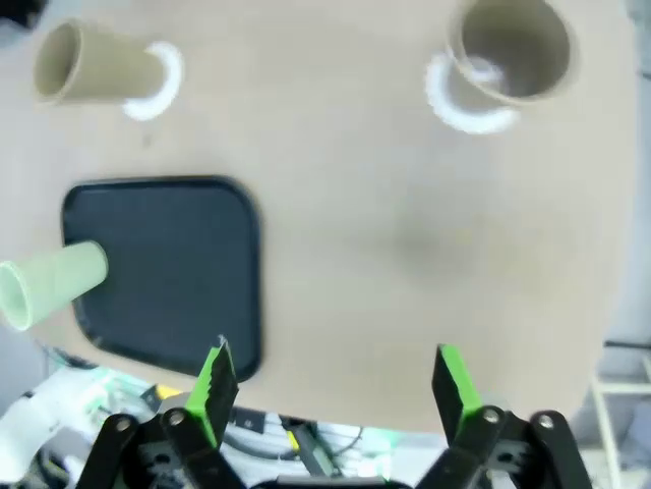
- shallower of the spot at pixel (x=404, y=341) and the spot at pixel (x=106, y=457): The spot at pixel (x=106, y=457)
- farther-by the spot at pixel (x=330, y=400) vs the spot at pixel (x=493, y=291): 7.5 cm
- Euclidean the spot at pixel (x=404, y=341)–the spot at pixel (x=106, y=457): 36.2 cm
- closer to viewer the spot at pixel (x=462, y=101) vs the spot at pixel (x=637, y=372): The spot at pixel (x=462, y=101)
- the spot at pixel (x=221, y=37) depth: 36.1 cm
